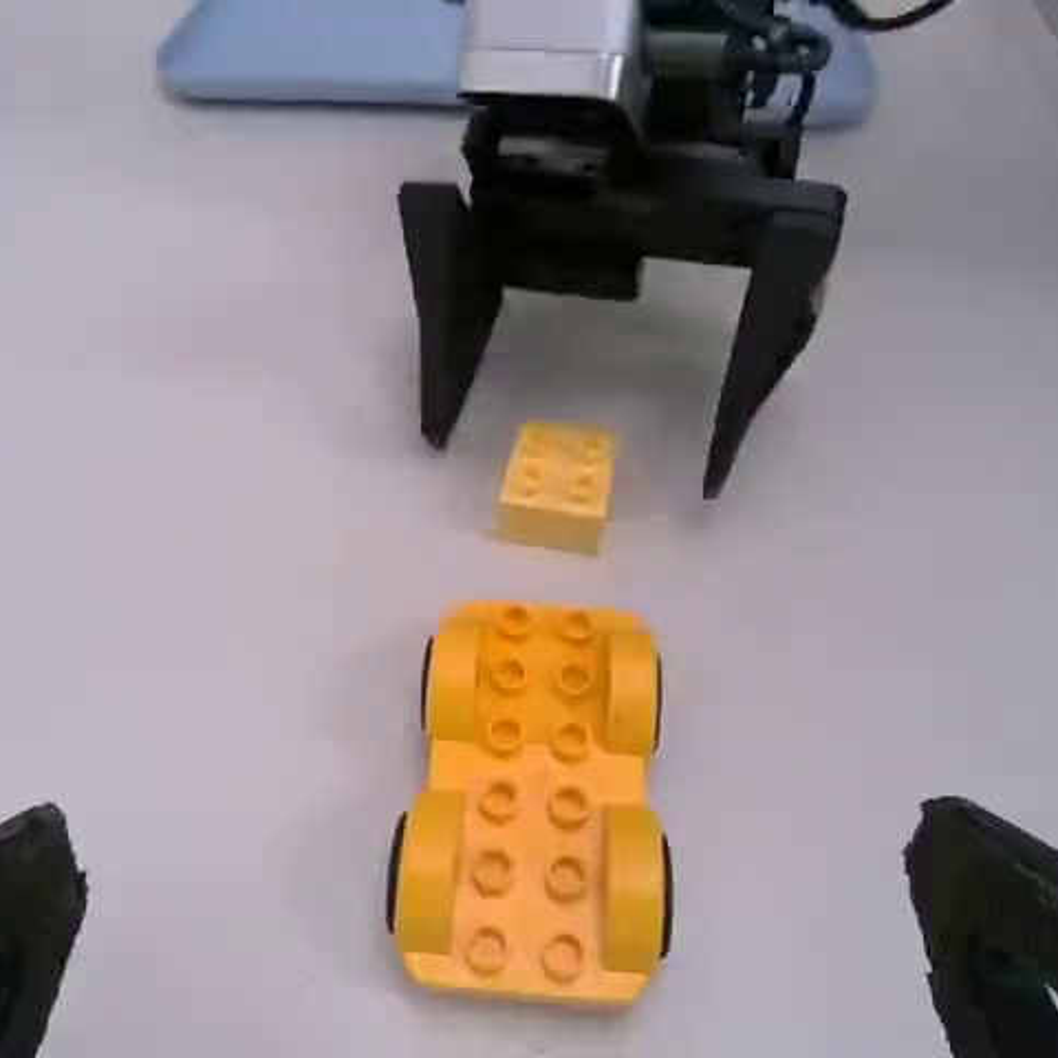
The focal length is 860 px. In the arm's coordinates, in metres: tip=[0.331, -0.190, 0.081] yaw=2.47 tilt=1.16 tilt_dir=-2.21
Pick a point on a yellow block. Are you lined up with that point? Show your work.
Yellow block: at (556, 488)
Where the gripper would land if lowered vertically: (536, 1048)
Error right in the image ≈ 0.012 m
Error up in the image ≈ 0.145 m
Image right, in the arm's axes = (cos(yaw), sin(yaw)) = (cos(2.47), sin(2.47)) = (-0.783, 0.622)
Image up, in the arm's axes = (-sin(yaw), cos(yaw)) = (-0.622, -0.783)
Move = error right × image right + error up × image up = 0.012 × (-0.783, 0.622) + 0.145 × (-0.622, -0.783) = (-0.100, -0.106) m
Goal = tip + move = (0.331, -0.190) + (-0.100, -0.106) = (0.231, -0.296) m
Length of the move = √((-0.100)² + (-0.106)²) = 0.146 m
Lined up (within 0.02 m)? 0.146 ≥ 0.02, so no
